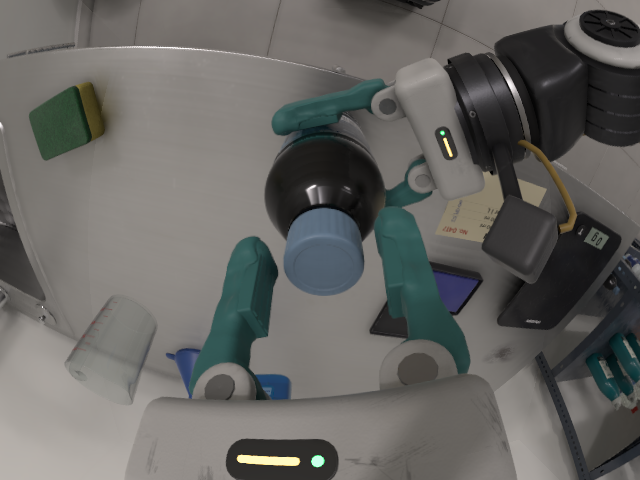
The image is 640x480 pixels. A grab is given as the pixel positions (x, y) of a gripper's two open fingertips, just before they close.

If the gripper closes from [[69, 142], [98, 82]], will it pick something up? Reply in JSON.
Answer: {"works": false, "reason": "finger_hits_object"}

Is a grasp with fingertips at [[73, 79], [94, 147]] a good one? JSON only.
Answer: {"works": true}

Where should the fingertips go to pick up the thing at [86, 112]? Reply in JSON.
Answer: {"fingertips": [[60, 85], [80, 154]]}

